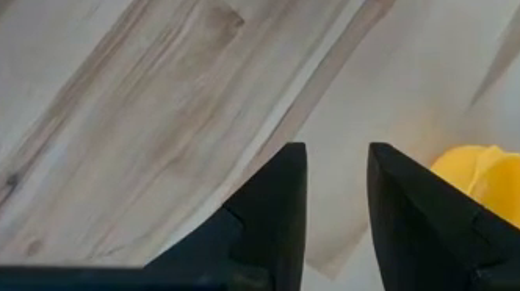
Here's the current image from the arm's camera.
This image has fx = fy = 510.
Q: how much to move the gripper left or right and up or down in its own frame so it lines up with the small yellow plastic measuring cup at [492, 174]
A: The sideways and vertical offset from the gripper's axis to the small yellow plastic measuring cup at [492, 174] is 4.0 in right and 3.7 in down.
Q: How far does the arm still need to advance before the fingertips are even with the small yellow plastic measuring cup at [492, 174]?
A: In the gripper's forward direction, the gap from the tips to the small yellow plastic measuring cup at [492, 174] measures 6.2 in.
